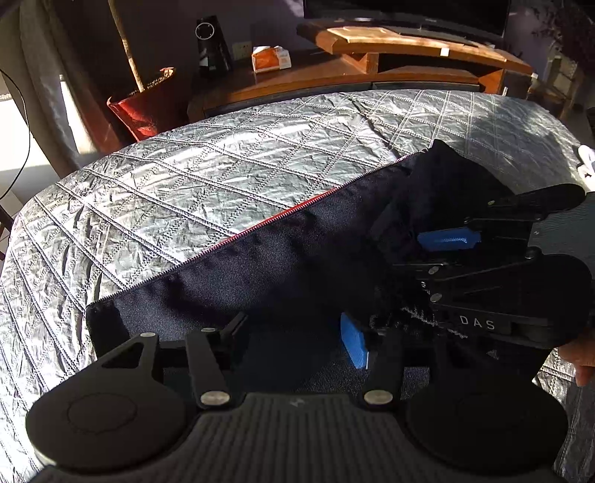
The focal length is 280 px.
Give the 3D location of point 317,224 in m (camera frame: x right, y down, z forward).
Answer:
(0.018, -0.024, 0.238)

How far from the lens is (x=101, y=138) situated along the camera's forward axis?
0.748 metres

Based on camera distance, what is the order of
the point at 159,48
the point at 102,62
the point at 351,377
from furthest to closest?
1. the point at 159,48
2. the point at 102,62
3. the point at 351,377

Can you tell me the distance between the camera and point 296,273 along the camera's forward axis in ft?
0.712

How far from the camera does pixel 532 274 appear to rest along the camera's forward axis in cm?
9.6

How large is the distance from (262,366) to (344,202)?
157 millimetres

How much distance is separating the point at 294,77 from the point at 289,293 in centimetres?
83.4

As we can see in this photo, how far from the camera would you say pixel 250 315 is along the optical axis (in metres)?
0.202

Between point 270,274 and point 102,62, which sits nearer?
point 270,274

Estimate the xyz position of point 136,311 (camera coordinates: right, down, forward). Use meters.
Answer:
(-0.130, 0.048, 0.196)

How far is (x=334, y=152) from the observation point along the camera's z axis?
321mm

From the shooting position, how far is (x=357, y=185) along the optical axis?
25.4 cm

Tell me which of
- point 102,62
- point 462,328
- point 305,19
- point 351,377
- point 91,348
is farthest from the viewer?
point 305,19

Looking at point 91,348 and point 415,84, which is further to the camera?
point 415,84

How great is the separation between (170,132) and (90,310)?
312 millimetres

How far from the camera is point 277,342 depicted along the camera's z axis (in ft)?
0.629

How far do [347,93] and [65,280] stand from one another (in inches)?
19.80

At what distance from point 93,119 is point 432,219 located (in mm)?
1039

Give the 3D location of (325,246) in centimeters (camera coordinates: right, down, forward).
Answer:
(2.5, -0.5, 22.8)

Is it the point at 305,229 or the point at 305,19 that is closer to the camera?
the point at 305,229

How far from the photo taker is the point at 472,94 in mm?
421

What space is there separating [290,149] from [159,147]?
0.653 ft

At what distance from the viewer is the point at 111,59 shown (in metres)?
0.682
